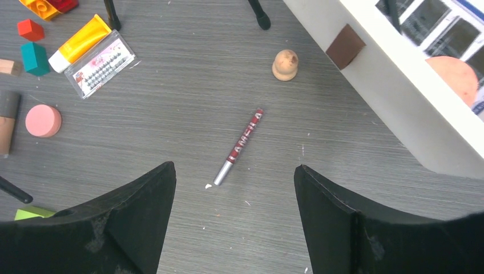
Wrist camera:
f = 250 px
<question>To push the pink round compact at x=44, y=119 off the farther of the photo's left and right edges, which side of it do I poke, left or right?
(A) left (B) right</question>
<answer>A</answer>
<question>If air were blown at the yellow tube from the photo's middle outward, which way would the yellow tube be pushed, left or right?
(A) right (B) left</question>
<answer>B</answer>
